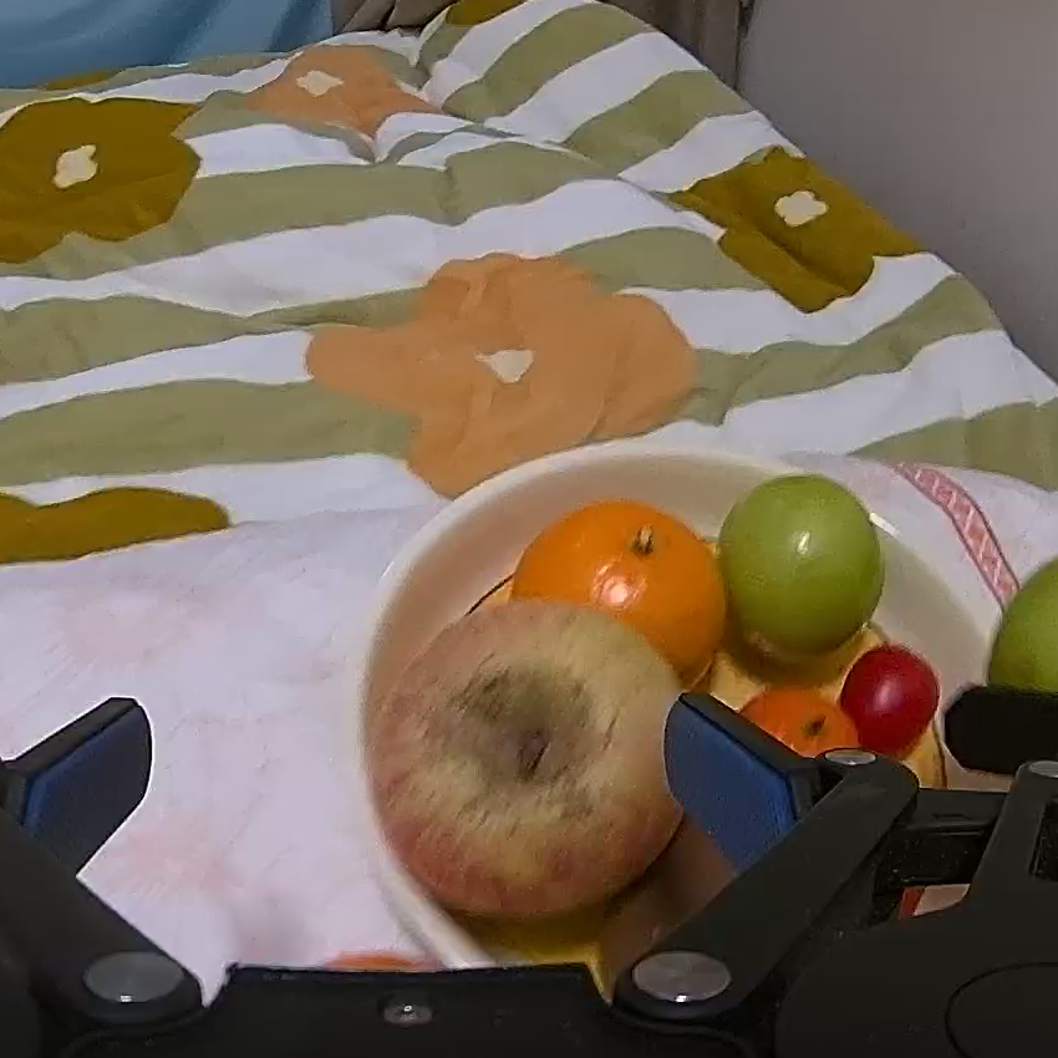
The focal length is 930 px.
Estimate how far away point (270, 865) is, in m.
0.236
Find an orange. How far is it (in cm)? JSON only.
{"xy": [627, 559], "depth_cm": 24.1}
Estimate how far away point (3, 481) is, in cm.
60.0
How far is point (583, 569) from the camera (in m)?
0.243
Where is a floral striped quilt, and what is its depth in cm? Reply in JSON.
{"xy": [359, 273], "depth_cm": 72.9}
